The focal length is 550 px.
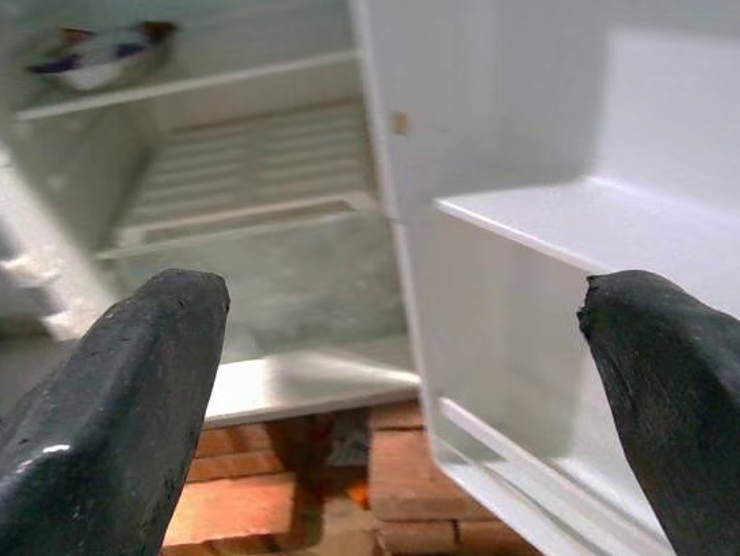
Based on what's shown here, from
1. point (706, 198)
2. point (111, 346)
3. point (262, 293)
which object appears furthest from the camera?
point (262, 293)

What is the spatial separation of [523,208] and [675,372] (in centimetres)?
26.5

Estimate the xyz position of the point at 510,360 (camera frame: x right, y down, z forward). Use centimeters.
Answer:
(11.8, 6.9, 46.3)

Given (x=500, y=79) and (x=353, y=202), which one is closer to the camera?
(x=500, y=79)

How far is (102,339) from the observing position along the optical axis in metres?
0.068

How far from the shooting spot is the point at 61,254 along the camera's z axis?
56.2cm

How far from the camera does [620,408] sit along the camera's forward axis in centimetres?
9.1

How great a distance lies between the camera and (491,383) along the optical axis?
47.9cm

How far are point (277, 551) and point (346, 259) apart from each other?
448 mm

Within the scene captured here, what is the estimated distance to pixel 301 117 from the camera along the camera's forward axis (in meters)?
0.781

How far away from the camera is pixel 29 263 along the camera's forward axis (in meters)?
0.523

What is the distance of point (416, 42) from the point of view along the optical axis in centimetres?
29.2

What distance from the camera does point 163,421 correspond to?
72 mm

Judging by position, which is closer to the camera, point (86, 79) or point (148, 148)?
point (86, 79)

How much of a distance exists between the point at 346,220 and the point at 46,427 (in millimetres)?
564

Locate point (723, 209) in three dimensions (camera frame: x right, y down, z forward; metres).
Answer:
(0.185, -0.036, 0.284)

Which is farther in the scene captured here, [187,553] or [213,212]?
[187,553]

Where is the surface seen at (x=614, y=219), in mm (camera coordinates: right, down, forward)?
(137, -33, 304)

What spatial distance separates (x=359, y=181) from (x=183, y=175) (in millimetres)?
249

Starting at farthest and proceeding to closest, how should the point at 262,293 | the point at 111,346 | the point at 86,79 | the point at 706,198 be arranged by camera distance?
the point at 262,293 > the point at 86,79 > the point at 706,198 > the point at 111,346

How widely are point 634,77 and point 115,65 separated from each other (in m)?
0.445

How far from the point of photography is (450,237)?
369mm

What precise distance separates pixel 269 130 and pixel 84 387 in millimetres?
752
